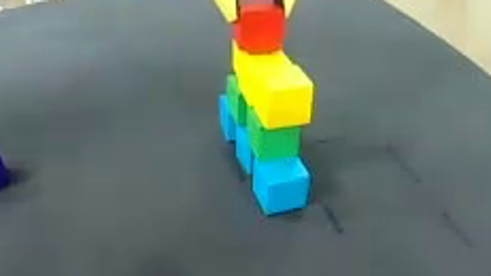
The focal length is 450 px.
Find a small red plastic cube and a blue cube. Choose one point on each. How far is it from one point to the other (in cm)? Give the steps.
Small red plastic cube: at (258, 30), depth ≈ 29.7 cm
Blue cube: at (277, 179), depth ≈ 29.6 cm
Gap in the image plane ≈ 10.2 cm
Depth gap = 29.7 − 29.6 = 0.1 cm
Distance = √(gap in the image plane² + depth gap²) = √(10.2² + 0.1²) = 10.2 cm
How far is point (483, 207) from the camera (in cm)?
31.5
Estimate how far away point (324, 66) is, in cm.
49.4
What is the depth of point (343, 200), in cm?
32.1
